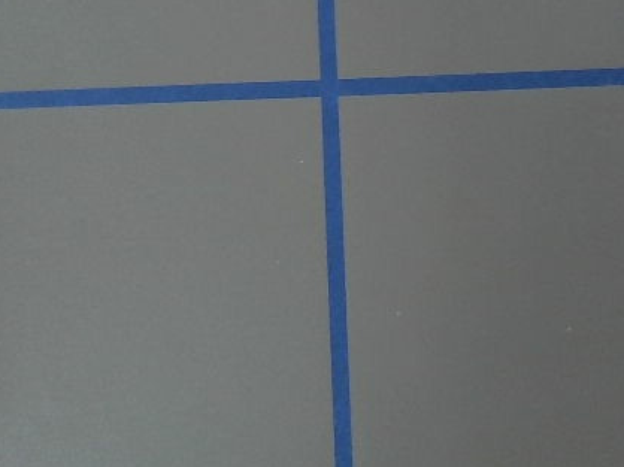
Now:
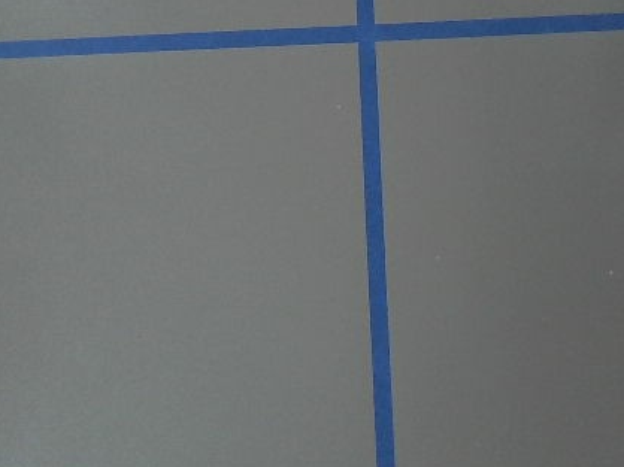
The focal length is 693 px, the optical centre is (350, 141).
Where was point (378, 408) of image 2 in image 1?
[339, 460]
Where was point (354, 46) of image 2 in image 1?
[317, 101]
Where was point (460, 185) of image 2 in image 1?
[422, 241]
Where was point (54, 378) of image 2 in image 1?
[20, 429]
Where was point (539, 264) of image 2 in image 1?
[499, 320]
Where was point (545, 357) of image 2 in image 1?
[504, 411]
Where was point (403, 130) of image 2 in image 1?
[366, 185]
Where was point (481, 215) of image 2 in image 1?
[442, 271]
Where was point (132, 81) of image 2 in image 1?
[95, 134]
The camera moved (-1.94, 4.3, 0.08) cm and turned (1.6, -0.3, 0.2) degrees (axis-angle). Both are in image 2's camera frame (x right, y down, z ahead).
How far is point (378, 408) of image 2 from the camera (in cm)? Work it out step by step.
In image 1: (339, 460)
Lens distortion: small
Without the rotation = (339, 460) rotated by (-1.6, 0.3, -0.2) degrees = (344, 484)
Disparity in y = 484 - 408 = 76 px
Pixels from centre = 484 - 141 = 343 px
Depth = (focal length * move down - pixels from centre * move ahead) / disparity = (693 * 4.3 - 343 * 0.08) / 76 = (2979.9 - 27.44) / 76 = 2952.46 / 76 = 38.8 cm
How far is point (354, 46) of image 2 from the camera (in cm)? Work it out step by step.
In image 1: (317, 101)
Lens distortion: small
Without the rotation = (317, 101) rotated by (-1.6, 0.3, -0.2) degrees = (321, 121)
Disparity in y = 121 - 46 = 75 px
Pixels from centre = 121 - 141 = -20 px
Depth = (focal length * move down - pixels from centre * move ahead) / disparity = (693 * 4.3 - (-20) * 0.08) / 75 = (2979.9 - (-1.6)) / 75 = 2981.5 / 75 = 39.8 cm
